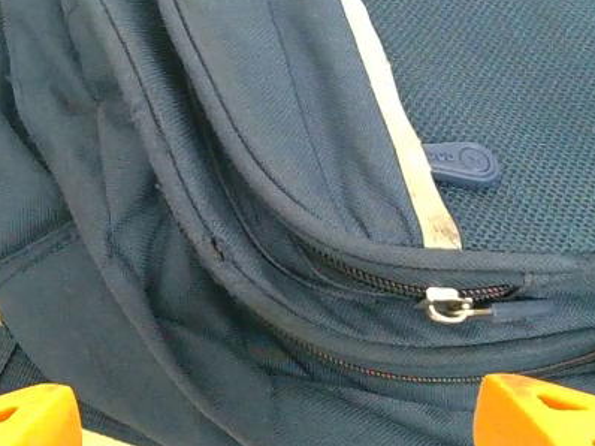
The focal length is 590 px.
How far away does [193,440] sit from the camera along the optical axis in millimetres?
193

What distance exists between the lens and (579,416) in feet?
0.257

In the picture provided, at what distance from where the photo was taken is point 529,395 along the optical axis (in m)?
0.084

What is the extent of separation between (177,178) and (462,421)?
0.348ft

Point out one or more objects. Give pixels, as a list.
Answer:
- metal slider [453,306]

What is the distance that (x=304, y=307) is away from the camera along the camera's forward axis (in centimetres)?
14.4

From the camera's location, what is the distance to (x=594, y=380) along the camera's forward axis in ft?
0.565

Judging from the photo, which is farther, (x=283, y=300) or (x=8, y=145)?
(x=8, y=145)

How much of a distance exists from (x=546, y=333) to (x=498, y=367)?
0.016m

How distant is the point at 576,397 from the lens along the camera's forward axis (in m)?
0.085

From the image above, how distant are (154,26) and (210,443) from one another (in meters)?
0.131

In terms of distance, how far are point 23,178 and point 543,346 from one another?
0.184 m

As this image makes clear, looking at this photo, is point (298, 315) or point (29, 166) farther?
point (29, 166)

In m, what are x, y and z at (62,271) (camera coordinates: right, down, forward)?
(-0.086, 0.018, 0.210)

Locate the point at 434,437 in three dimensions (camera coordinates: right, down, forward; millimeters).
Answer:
(40, 62, 175)

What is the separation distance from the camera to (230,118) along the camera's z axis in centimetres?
13.7

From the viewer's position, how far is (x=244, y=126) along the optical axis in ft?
0.450

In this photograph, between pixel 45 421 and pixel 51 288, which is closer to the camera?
pixel 45 421
